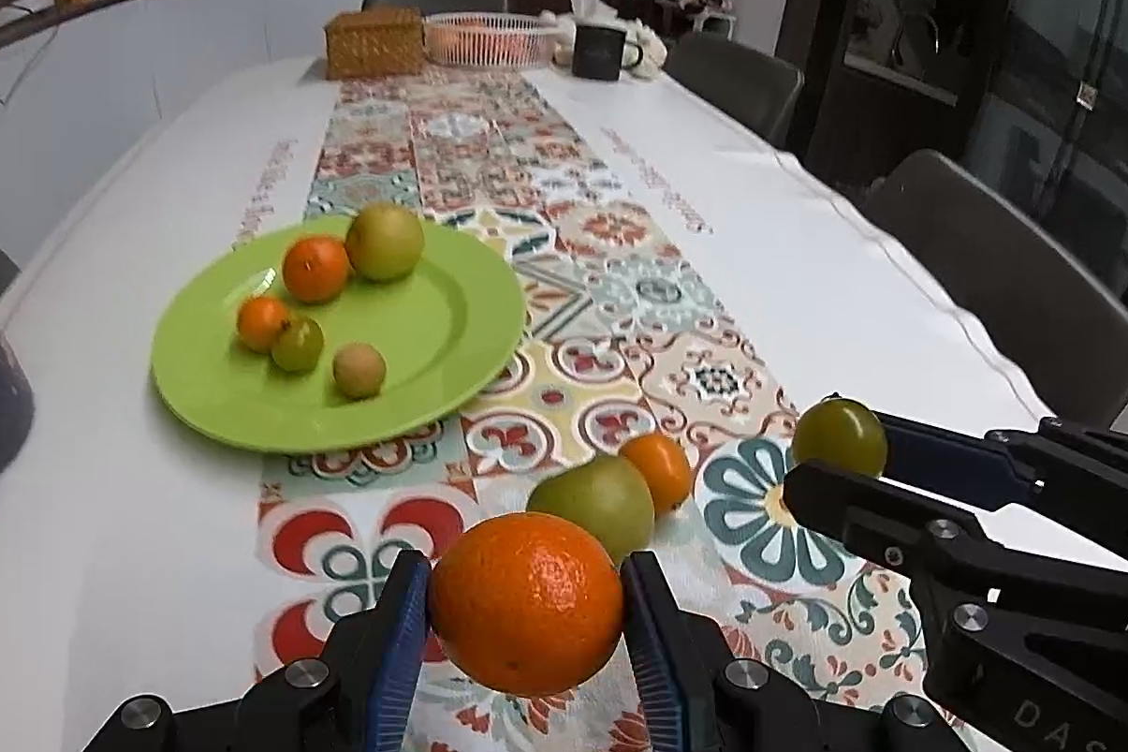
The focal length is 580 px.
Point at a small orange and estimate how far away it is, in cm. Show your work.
Position in the image: (659, 471)
Opposite edges: (642, 434), (682, 503)
Apparent span = √((682 − 642)² + (503 − 434)²) = 80 px
Real span ≈ 3.4 cm
Depth = focal length × real span / apparent span = 580 × 3.4 / 80 = 24.6 cm
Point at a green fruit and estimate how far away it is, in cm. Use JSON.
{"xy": [596, 504], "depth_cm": 20.3}
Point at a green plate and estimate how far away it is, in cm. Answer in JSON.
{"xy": [429, 336], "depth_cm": 31.6}
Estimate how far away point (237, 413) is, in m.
0.254
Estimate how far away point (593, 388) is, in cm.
30.6
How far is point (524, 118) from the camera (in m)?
0.636
